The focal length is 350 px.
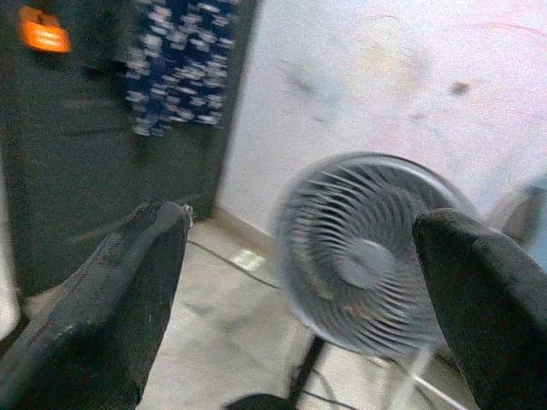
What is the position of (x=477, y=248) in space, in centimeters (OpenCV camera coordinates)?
(4.3, 1.0, 7.4)

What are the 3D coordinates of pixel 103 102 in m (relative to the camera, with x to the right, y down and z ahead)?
(-0.449, -0.267, 0.929)

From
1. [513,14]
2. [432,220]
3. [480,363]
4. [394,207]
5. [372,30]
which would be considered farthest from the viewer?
[372,30]

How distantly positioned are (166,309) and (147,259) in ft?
0.069

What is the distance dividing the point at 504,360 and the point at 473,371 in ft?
0.039

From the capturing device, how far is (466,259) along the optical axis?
7.6 centimetres

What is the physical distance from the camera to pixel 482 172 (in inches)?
40.16

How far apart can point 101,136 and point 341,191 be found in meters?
0.786

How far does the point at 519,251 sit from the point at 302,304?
17.37 inches

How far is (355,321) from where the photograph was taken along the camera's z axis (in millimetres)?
469

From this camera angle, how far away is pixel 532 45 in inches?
35.03

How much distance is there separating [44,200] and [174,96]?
453mm

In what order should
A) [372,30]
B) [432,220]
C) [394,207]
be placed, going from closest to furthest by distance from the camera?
[432,220], [394,207], [372,30]

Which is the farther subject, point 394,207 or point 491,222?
point 491,222

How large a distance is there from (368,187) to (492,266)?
0.367m

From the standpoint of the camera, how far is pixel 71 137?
2.947 feet

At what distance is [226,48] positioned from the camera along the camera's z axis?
1.081 metres

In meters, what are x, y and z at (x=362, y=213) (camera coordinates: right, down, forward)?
(0.113, 0.015, 0.436)

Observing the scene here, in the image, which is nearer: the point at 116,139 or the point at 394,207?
the point at 394,207

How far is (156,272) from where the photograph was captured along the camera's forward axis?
0.074 meters

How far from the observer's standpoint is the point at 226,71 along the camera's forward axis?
3.656ft

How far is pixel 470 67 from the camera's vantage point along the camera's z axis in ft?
3.177

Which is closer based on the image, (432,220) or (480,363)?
(480,363)
